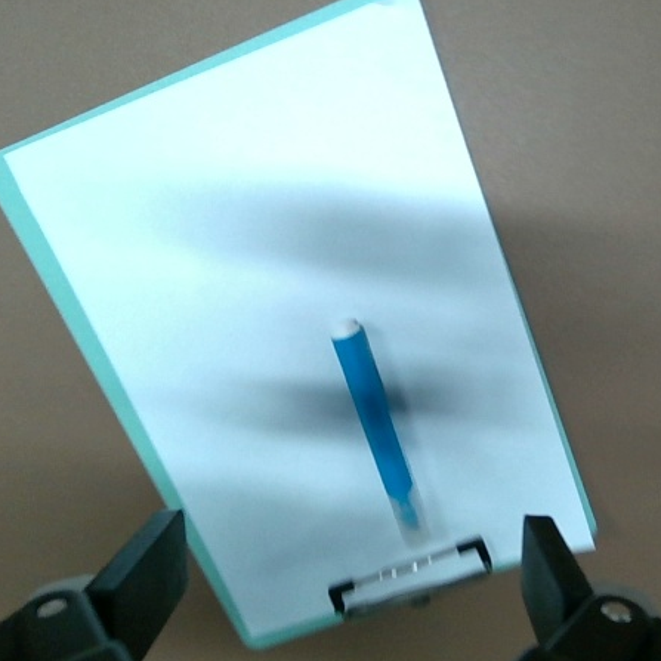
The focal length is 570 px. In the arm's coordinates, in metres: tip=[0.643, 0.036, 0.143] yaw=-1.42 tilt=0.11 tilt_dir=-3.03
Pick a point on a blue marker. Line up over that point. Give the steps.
Blue marker: pixel (352, 346)
Going straight down, the gripper lands at: (373, 381)
Gap right in the image: about -0.009 m
Gap up in the image: about 0.018 m
Image right, in the arm's axes = (cos(yaw), sin(yaw)) = (cos(-1.42), sin(-1.42)) = (0.150, -0.989)
Image up, in the arm's axes = (-sin(yaw), cos(yaw)) = (0.989, 0.150)
Move = gap right * image right + gap up * image up = -0.009 * (0.150, -0.989) + 0.018 * (0.989, 0.150) = (0.016, 0.012) m
Goal = tip + move = (0.643, 0.036) + (0.016, 0.012) = (0.659, 0.048) m
Distance to move = sqrt(0.016^2 + 0.012^2) = 0.02000 m
Lined up before the move (within 0.02 m)? 0.02000 >= 0.02, so no
